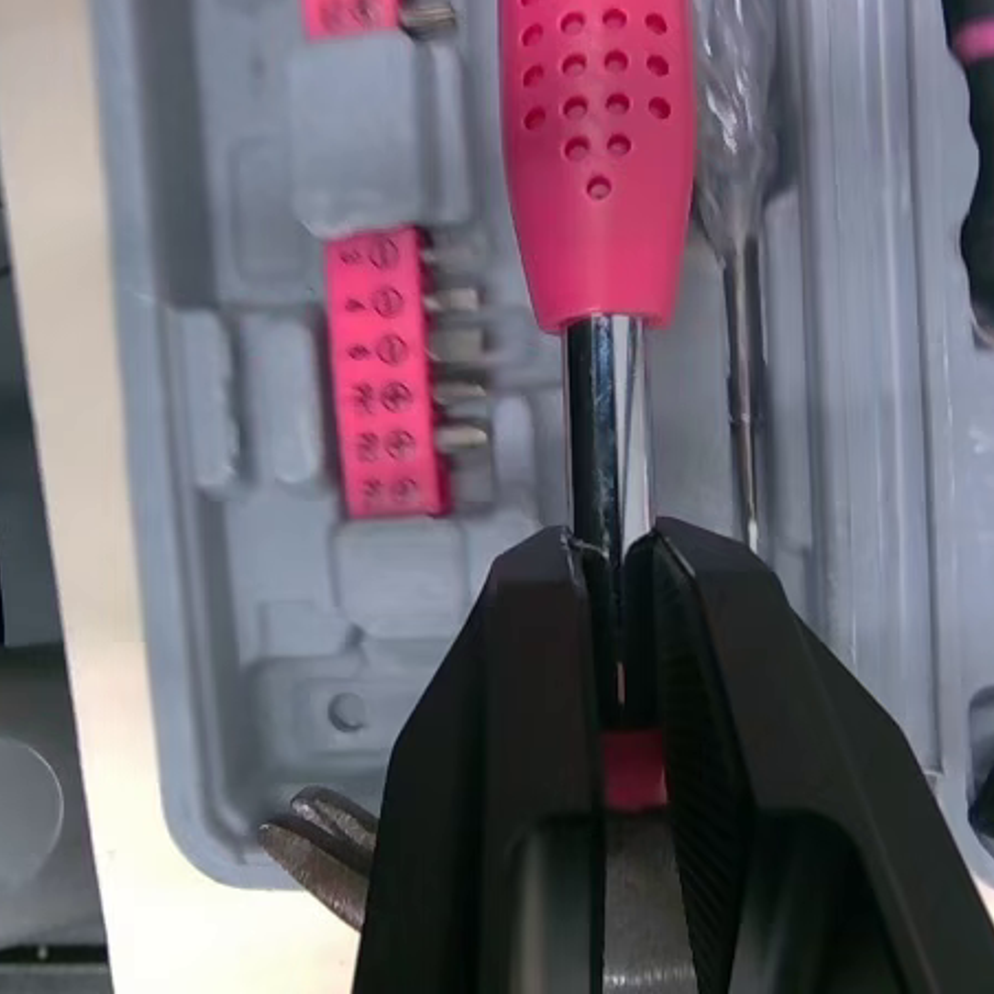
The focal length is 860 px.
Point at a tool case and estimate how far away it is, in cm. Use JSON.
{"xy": [304, 621], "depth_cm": 15.2}
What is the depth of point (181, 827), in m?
0.149
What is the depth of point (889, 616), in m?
0.136
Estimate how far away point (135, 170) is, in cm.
14.5
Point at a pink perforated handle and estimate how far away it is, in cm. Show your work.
Location: (597, 49)
Opposite edges: (505, 134), (694, 129)
Span in the image = √((694 − 505)² + (134 − 129)²) = 189 px
Physical span ≈ 2.2 cm
Distance = focal length × physical span / span in the image = 860 × 2.2 / 189 = 10.0 cm
